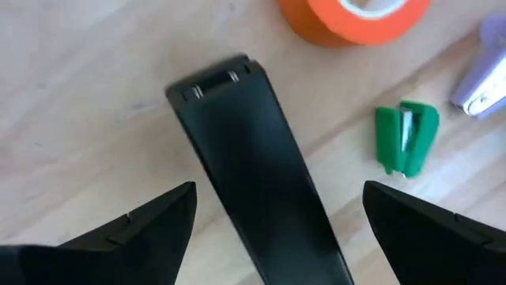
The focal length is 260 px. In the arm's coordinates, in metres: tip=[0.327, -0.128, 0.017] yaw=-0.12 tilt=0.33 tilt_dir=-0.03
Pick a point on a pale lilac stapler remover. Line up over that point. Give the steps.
Pale lilac stapler remover: pixel (481, 67)
Going straight down, the gripper lands at: (278, 189)
Offset right in the image ≈ 0.115 m
Offset up in the image ≈ 0.048 m
Image right, in the arm's axes = (cos(yaw), sin(yaw)) = (cos(-0.12), sin(-0.12)) = (0.993, -0.120)
Image up, in the arm's axes = (-sin(yaw), cos(yaw)) = (0.120, 0.993)
Move = offset right × image right + offset up × image up = 0.115 × (0.993, -0.120) + 0.048 × (0.120, 0.993) = (0.120, 0.034) m
Target = tip + move = (0.327, -0.128) + (0.120, 0.034) = (0.447, -0.094) m
Distance to move = √(0.120² + 0.034²) = 0.125 m
Already lined up (within 0.02 m)? 0.125 ≥ 0.02, so no
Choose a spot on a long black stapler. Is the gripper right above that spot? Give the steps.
Long black stapler: pixel (253, 174)
Going straight down, the gripper lands at: (278, 189)
Offset right in the image ≈ -0.014 m
Offset up in the image ≈ 0.012 m
Image right, in the arm's axes = (cos(yaw), sin(yaw)) = (cos(-0.12), sin(-0.12)) = (0.993, -0.120)
Image up, in the arm's axes = (-sin(yaw), cos(yaw)) = (0.120, 0.993)
Move = offset right × image right + offset up × image up = -0.014 × (0.993, -0.120) + 0.012 × (0.120, 0.993) = (-0.012, 0.014) m
Target = tip + move = (0.327, -0.128) + (-0.012, 0.014) = (0.315, -0.114) m
Distance to move = √((-0.012)² + 0.014²) = 0.018 m
Lined up (within 0.02 m)? 0.018 < 0.02, so yes
